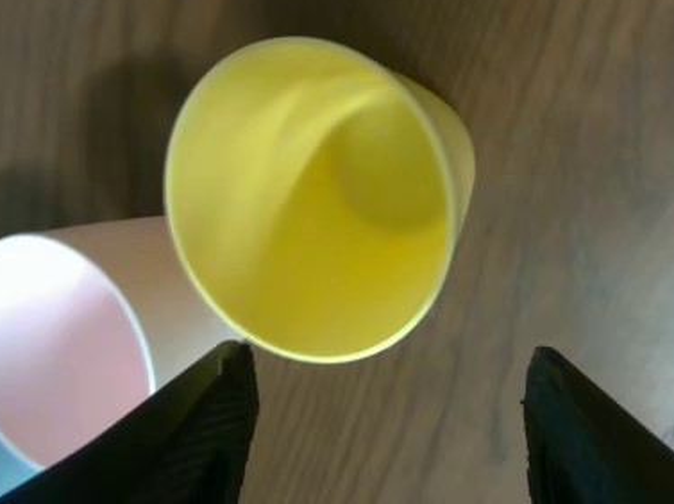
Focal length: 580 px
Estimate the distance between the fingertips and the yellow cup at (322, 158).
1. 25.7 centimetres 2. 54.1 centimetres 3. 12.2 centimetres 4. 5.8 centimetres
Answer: 3.
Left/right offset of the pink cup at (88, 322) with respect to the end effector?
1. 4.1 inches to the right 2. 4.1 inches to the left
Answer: 2.
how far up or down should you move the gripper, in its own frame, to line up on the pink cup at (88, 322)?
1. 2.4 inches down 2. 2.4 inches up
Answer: 1.
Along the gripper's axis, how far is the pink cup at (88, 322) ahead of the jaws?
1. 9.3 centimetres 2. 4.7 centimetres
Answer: 1.
